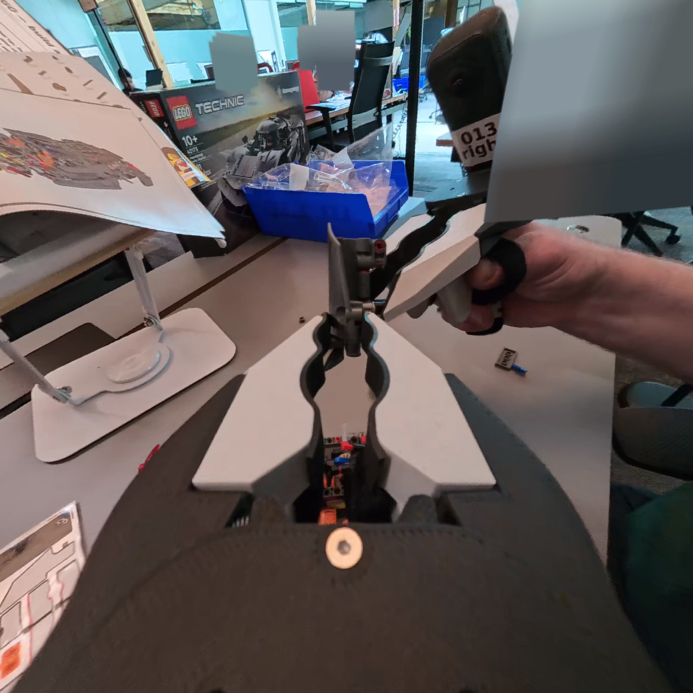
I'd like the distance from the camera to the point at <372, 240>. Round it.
Looks like 0.14 meters.
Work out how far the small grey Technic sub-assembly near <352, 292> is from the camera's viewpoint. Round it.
0.15 meters from the camera.
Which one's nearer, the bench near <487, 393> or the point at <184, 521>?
Looks like the point at <184, 521>.
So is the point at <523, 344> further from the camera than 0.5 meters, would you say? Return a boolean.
False
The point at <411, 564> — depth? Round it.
Maybe 0.05 meters.
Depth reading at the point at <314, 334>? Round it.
0.12 meters, roughly.
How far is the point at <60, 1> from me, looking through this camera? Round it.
Roughly 4.18 meters from the viewpoint.
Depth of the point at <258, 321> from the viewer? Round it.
Looks like 0.44 meters.
